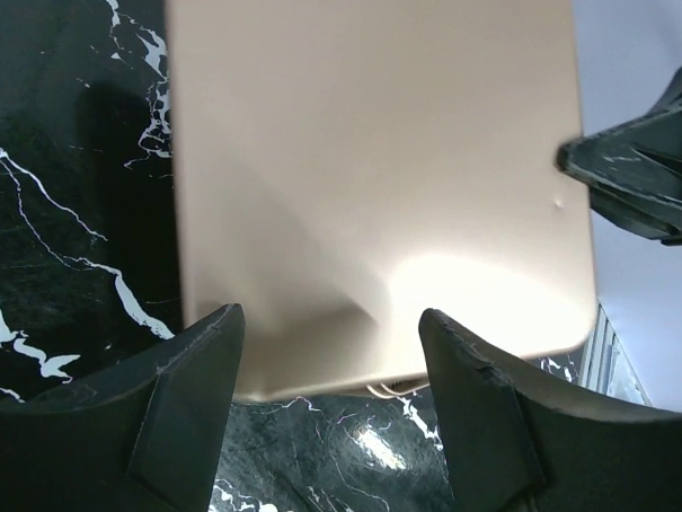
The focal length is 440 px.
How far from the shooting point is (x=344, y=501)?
0.25 m

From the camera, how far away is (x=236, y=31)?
0.16 meters

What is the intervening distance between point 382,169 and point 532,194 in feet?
0.24

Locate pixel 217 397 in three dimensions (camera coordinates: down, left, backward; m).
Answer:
(0.038, 0.034, -0.118)

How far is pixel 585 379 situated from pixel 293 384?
49.0 centimetres

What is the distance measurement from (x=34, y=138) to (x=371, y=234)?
142 mm

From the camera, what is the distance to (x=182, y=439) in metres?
0.09

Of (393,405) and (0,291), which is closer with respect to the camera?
(0,291)

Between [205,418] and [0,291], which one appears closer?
[205,418]

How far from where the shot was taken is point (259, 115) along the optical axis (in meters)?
0.16

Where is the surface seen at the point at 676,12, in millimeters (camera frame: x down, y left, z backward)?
(-196, -272, -358)

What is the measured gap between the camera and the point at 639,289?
561mm

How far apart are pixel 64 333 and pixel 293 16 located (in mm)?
152

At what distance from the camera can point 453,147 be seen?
0.18 metres

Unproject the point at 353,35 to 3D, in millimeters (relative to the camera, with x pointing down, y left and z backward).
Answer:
(-86, -5, -172)

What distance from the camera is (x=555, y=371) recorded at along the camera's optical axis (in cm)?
46.8

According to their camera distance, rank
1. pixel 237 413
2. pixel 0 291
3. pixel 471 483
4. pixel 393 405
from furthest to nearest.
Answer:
pixel 393 405 → pixel 237 413 → pixel 0 291 → pixel 471 483

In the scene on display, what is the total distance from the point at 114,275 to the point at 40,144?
0.06 meters

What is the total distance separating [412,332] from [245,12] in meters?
0.14

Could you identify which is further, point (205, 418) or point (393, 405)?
point (393, 405)

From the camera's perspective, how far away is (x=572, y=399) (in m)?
0.07

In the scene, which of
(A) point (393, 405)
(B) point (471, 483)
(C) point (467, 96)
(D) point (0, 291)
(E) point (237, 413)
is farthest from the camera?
(A) point (393, 405)

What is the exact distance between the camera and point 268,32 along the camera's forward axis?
0.16 m
